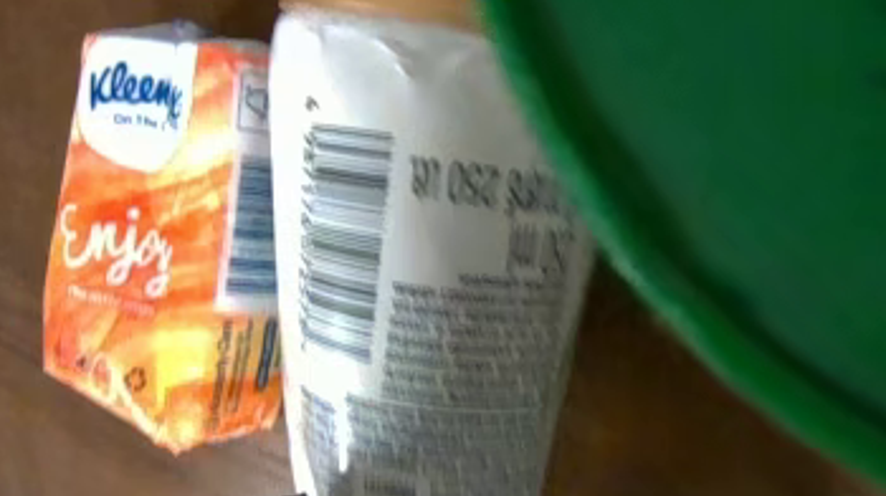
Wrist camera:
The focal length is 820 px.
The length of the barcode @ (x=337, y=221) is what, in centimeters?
2.5 centimeters
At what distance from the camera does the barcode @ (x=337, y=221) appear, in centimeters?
9.2 centimeters
